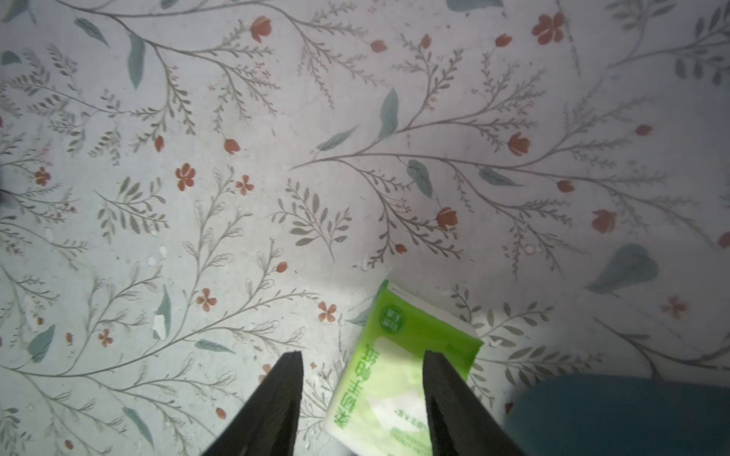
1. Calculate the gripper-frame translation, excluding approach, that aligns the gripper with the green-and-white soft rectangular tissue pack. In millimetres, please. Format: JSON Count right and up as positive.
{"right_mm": 6, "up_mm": -43}
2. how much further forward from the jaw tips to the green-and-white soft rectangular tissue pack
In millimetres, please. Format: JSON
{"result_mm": 7}
